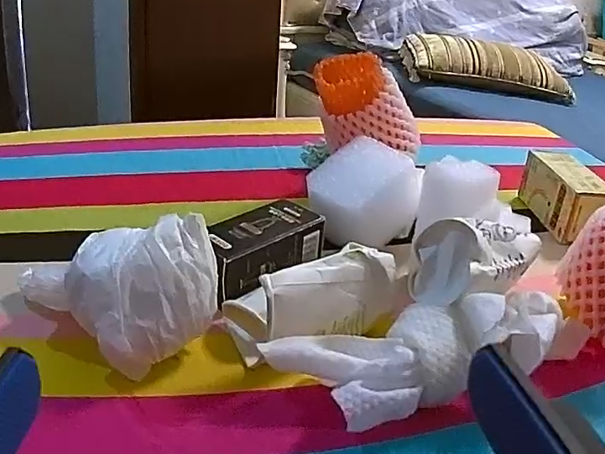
Q: If the picture were gradually cropped from its left side, which of the white foam block at (366, 187) or the wipe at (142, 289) would survive longer?
A: the white foam block
Q: Sweeping sideways from the photo's centre, which direction gets you to the edge without ever passing the wipe, right or left?
A: right
